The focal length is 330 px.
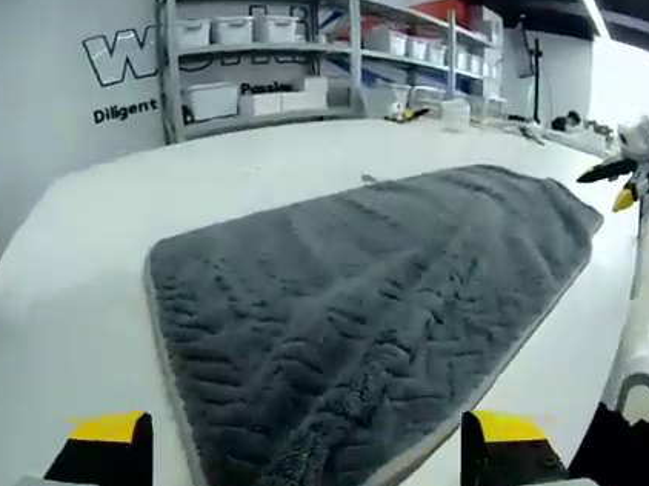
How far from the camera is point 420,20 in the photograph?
3.010 meters

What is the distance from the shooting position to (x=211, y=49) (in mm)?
1879

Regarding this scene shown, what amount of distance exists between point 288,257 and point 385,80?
153.54 inches

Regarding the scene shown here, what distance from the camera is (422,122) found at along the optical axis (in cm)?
146.4

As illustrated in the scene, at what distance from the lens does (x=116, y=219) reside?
40.9 cm

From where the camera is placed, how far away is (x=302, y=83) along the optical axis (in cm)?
264.5

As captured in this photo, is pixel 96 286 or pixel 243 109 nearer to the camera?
pixel 96 286

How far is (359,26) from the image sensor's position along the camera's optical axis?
7.709ft

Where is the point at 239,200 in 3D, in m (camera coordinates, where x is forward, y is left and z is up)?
(0.440, 0.118, 0.060)

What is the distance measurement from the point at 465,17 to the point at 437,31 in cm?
112.5

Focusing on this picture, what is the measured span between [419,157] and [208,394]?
0.678 meters

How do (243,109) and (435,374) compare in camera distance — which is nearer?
(435,374)

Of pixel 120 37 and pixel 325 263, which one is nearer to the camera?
pixel 325 263

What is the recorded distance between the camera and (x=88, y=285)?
25.8 centimetres

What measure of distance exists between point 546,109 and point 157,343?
254.45 inches

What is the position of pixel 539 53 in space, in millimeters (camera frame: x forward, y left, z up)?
(1671, -1552, 1407)

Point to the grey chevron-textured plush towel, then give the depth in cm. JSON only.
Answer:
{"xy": [368, 314], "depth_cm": 22.0}

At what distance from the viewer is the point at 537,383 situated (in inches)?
6.41
